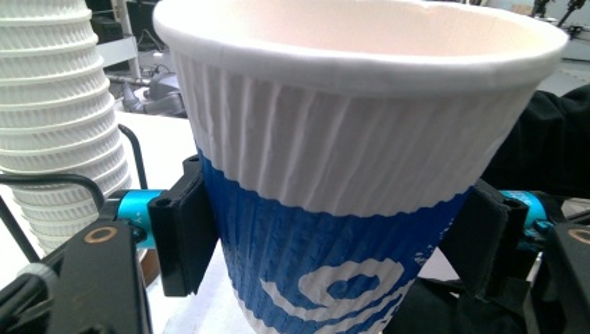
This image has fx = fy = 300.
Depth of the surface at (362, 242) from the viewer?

It's 6.2 cm away.

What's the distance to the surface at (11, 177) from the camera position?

Depth: 18.9 cm.

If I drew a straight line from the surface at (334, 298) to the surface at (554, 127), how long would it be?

Estimated: 38.0 cm.

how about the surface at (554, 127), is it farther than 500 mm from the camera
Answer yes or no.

no

